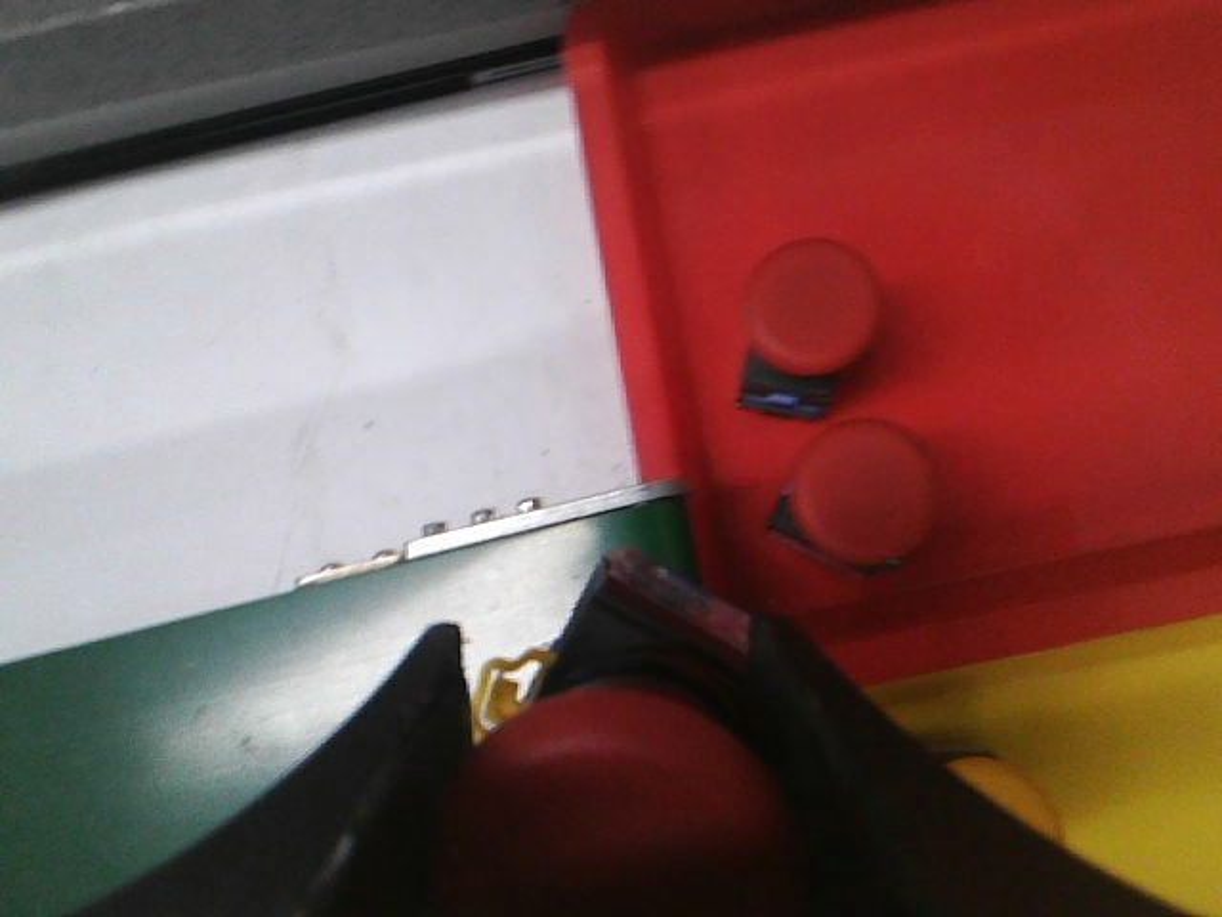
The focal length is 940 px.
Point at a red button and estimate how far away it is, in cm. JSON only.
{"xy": [812, 295], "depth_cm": 25.6}
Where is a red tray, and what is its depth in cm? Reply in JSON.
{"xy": [1016, 153], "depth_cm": 33.7}
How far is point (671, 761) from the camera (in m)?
0.089
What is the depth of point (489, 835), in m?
0.089
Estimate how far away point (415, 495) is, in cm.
33.6
